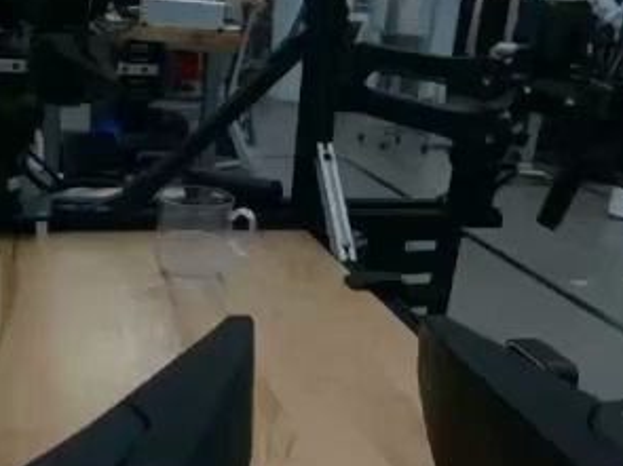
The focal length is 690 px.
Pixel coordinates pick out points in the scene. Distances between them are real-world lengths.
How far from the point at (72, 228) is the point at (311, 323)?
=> 32.4 cm.
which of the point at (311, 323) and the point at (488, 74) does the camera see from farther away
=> The point at (488, 74).
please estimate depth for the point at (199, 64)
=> 265.4 cm.
